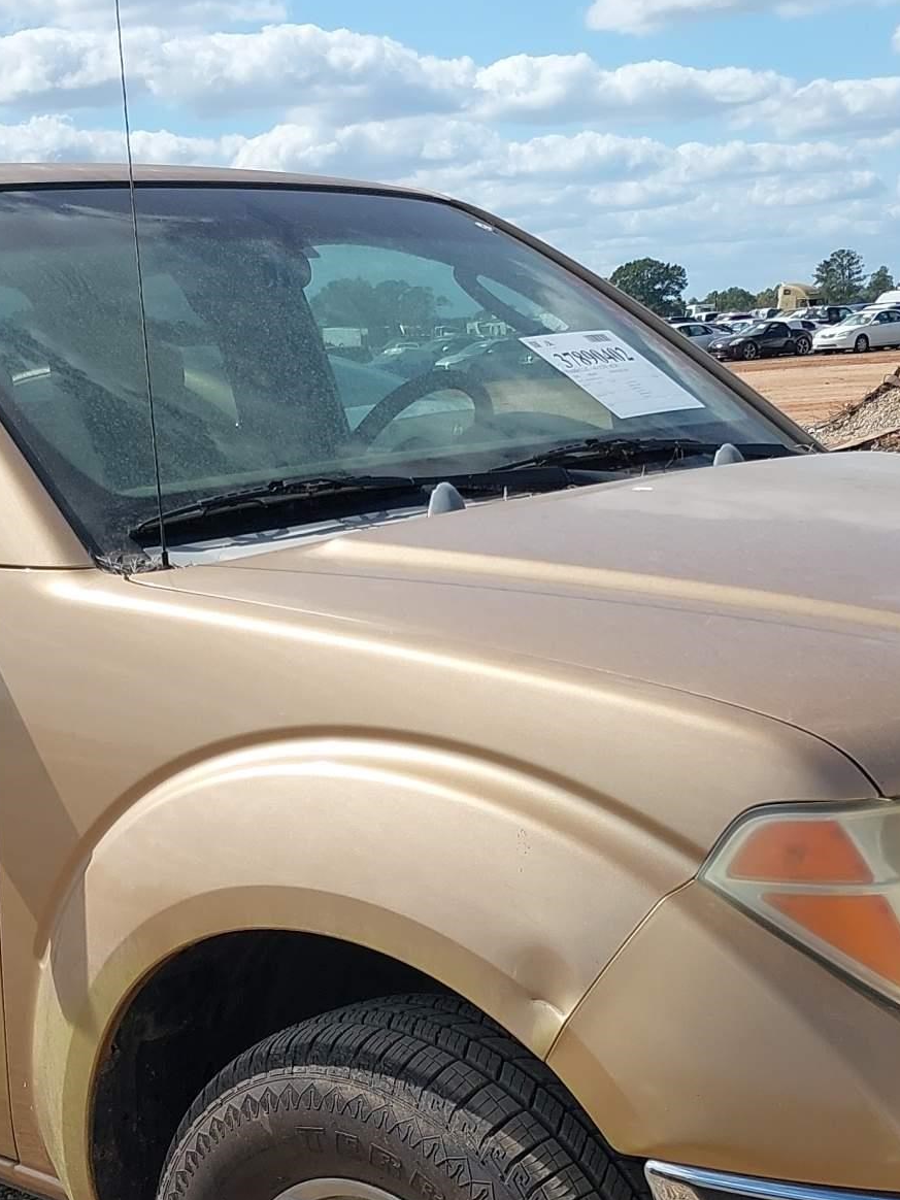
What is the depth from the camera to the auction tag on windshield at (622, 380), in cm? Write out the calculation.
Opposite edges: (521, 338), (701, 408)
Physical size across the view ≈ 32.7 cm
Size in the image = √((701 - 521)² + (408 - 338)²) = 193 px
Focal length ≈ 2110 px
Depth = focal length × physical size / size in the image = 2110 × 32.7 / 193 = 357.5 cm
